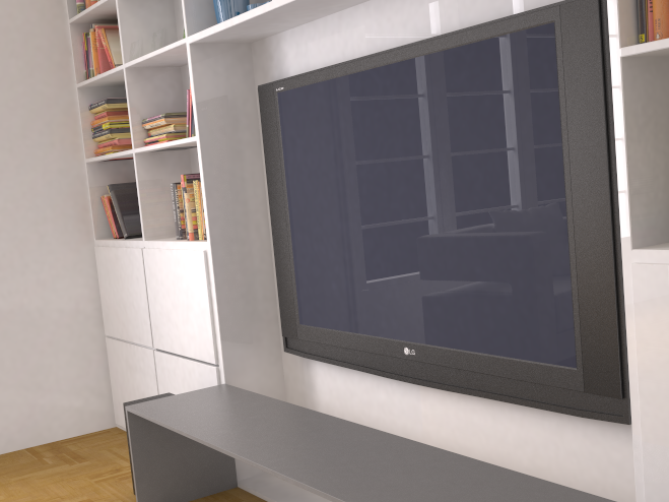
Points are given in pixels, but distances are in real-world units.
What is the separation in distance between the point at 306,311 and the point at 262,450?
857 millimetres

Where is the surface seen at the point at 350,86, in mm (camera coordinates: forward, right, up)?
(3054, 54, 552)

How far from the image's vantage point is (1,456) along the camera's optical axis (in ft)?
14.5

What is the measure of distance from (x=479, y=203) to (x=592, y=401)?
64 centimetres

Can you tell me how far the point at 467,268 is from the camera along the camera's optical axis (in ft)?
8.84

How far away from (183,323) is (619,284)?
2142 mm

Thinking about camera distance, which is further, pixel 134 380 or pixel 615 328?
pixel 134 380

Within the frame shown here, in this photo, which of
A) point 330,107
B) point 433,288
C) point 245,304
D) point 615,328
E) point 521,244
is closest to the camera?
point 615,328

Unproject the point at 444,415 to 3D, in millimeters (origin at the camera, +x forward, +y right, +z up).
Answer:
(2990, 363, -544)

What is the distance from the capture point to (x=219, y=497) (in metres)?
3.58

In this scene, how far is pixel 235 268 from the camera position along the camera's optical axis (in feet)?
12.1

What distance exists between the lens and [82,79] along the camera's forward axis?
4.67 m

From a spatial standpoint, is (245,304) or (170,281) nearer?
(245,304)

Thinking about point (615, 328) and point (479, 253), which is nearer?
point (615, 328)

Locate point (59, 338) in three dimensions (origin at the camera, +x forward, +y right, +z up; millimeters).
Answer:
(4624, -1434, -458)

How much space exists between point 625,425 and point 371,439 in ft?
2.43

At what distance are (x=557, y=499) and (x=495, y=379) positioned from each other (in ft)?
1.92

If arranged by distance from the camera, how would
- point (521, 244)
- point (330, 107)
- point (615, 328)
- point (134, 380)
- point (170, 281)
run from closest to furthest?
1. point (615, 328)
2. point (521, 244)
3. point (330, 107)
4. point (170, 281)
5. point (134, 380)

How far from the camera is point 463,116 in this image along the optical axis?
2.63m

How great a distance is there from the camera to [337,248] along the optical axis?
324cm

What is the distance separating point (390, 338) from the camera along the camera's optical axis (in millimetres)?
3044

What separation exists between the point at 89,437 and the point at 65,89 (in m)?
1.81

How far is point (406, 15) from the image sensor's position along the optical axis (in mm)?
2900
